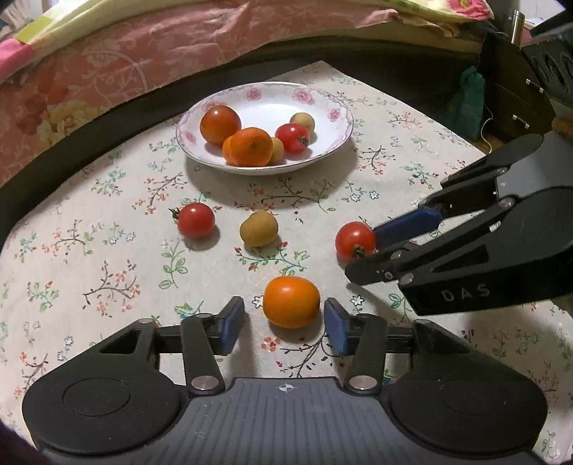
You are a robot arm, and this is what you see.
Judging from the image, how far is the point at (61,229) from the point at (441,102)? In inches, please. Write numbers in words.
forty-three inches

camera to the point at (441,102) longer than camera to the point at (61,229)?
yes

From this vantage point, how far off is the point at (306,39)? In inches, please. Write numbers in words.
fourteen inches

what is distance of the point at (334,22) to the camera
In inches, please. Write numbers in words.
thirteen inches

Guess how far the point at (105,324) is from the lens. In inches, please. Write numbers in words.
six inches

